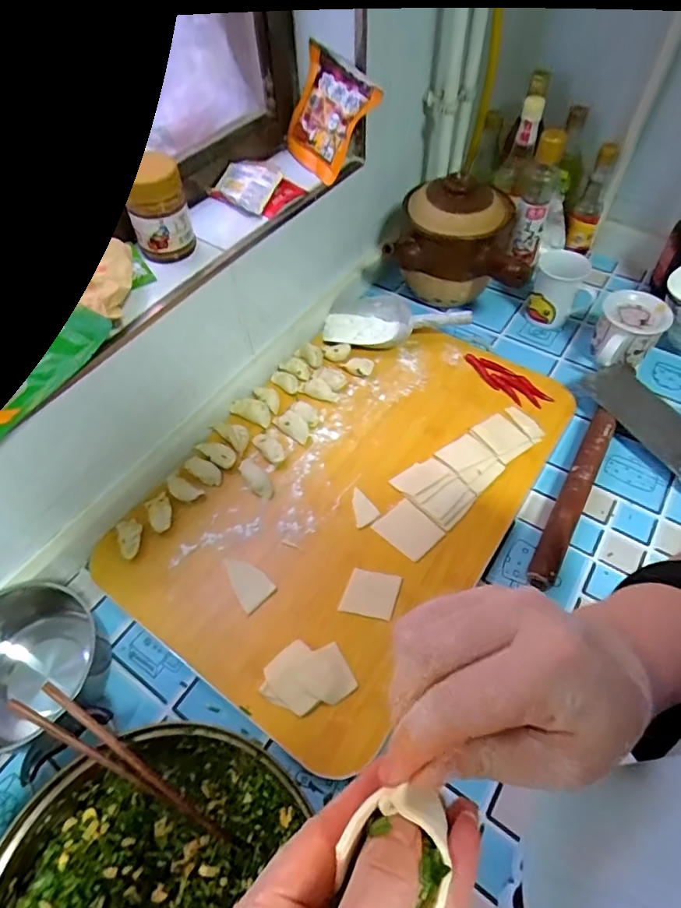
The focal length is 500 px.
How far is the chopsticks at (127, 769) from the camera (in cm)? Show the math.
Edges: (9, 699), (226, 835)
Physical size ≈ 21.4 cm
Size in the image = √((226 − 9)² + (835 − 699)²) = 256 px
Depth = focal length × physical size ÷ size in the image = 500 × 21.4 ÷ 256 = 41.8 cm
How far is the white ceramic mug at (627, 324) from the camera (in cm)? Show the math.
Edges: (595, 326), (671, 326)
Physical size ≈ 11.0 cm
Size in the image = 671 − 595 = 76 px
Depth = focal length × physical size ÷ size in the image = 500 × 11.0 ÷ 76 = 72.4 cm
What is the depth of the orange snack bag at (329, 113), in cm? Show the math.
Edges: (349, 64), (295, 159)
Physical size ≈ 14.5 cm
Size in the image = √((349 − 295)² + (159 − 64)²) = 109 px
Depth = focal length × physical size ÷ size in the image = 500 × 14.5 ÷ 109 = 66.5 cm
